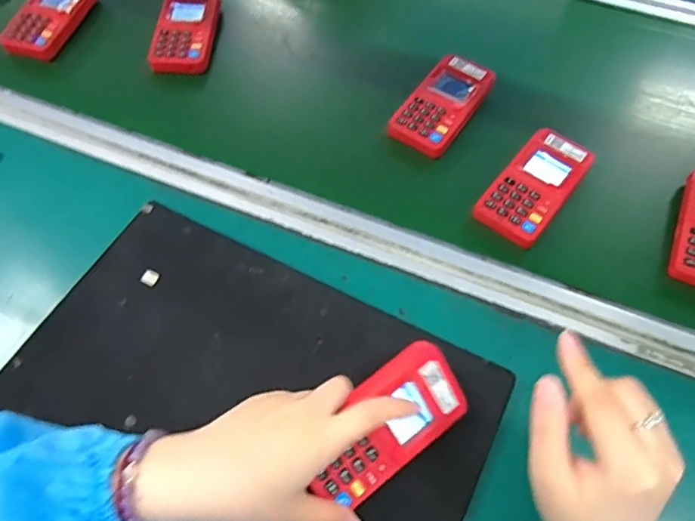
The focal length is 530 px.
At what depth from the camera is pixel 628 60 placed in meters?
1.672

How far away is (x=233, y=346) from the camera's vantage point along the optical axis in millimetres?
423

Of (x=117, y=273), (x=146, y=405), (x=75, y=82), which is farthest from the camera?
(x=75, y=82)

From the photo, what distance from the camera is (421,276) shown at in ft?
1.516

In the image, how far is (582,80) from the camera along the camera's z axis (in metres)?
1.721

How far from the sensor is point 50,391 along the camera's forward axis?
0.403 meters

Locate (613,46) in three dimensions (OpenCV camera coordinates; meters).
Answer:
(0.818, -0.660, 1.640)

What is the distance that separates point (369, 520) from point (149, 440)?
6.03 inches

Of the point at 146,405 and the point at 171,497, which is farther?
the point at 146,405

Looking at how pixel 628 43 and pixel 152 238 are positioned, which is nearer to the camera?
pixel 152 238

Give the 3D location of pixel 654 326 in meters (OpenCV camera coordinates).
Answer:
(0.259, 0.056, 0.450)

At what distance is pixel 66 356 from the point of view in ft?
1.367

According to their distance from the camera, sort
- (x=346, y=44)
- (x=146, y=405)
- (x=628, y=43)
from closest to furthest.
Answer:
(x=146, y=405)
(x=346, y=44)
(x=628, y=43)

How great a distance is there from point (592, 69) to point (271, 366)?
1.681 m

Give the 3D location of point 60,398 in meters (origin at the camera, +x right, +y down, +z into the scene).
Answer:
(-0.217, 0.104, 0.403)

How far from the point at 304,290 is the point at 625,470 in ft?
0.856

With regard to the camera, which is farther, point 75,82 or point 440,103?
point 75,82

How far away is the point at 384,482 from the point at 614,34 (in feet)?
5.589

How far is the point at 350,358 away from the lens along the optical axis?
1.363 ft

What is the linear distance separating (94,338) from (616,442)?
1.221 feet

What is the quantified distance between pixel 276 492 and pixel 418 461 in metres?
0.110

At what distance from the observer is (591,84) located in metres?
1.726

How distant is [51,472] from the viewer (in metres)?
0.279
